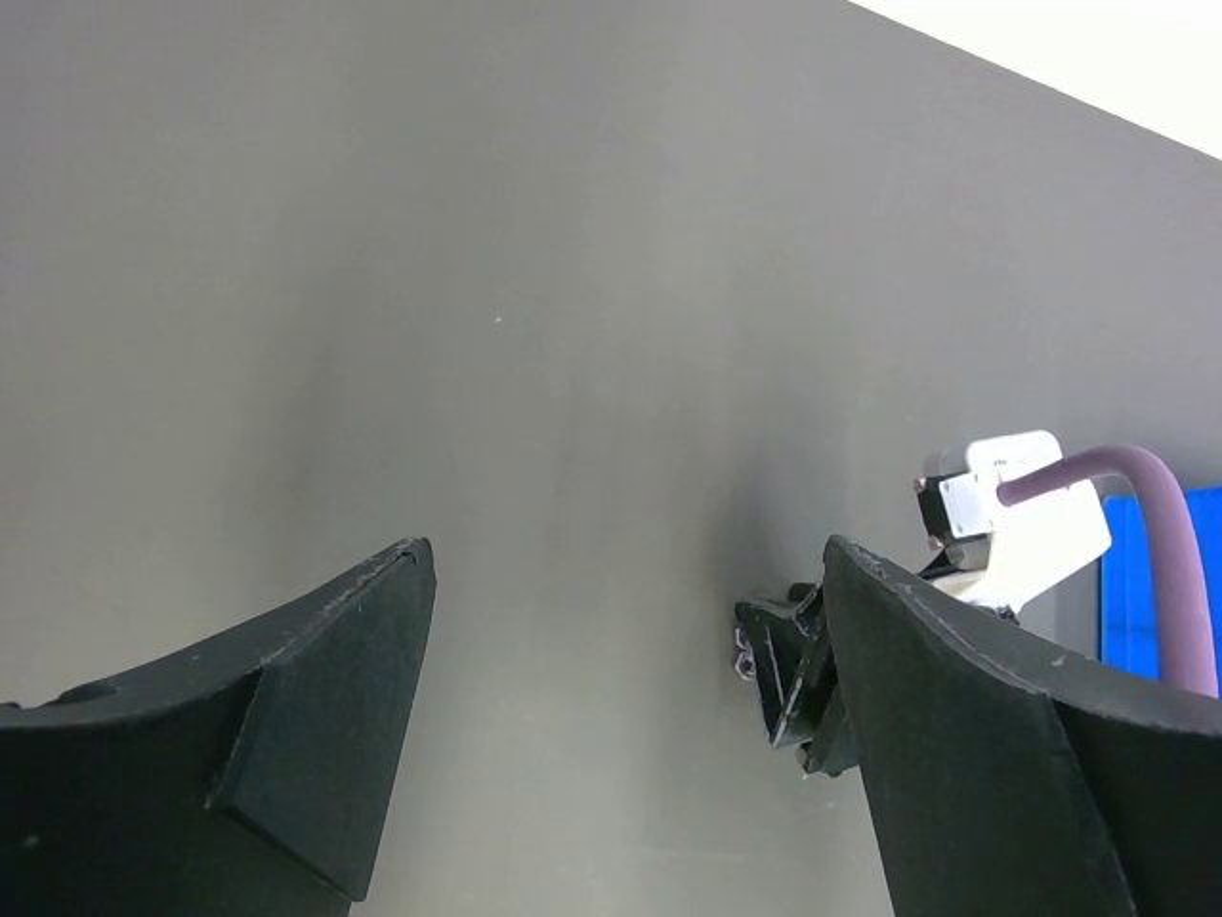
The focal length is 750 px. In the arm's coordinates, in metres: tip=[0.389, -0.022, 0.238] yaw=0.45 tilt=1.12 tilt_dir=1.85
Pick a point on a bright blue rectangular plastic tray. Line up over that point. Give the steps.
Bright blue rectangular plastic tray: pixel (1127, 587)
Spot straight below the gripper: (481, 596)
Error right in the picture ≈ 0.389 m
Error up in the picture ≈ 0.007 m
Picture right, in the arm's axes = (cos(yaw), sin(yaw)) = (cos(0.45), sin(0.45)) = (0.900, 0.435)
Picture up, in the arm's axes = (-sin(yaw), cos(yaw)) = (-0.435, 0.900)
Move = error right × picture right + error up × picture up = 0.389 × (0.900, 0.435) + 0.007 × (-0.435, 0.900) = (0.347, 0.176) m
New position = tip + move = (0.389, -0.022) + (0.347, 0.176) = (0.736, 0.154) m
Length of the move = √(0.347² + 0.176²) = 0.389 m
Lined up before the move (within 0.02 m)? 0.389 ≥ 0.02, so no
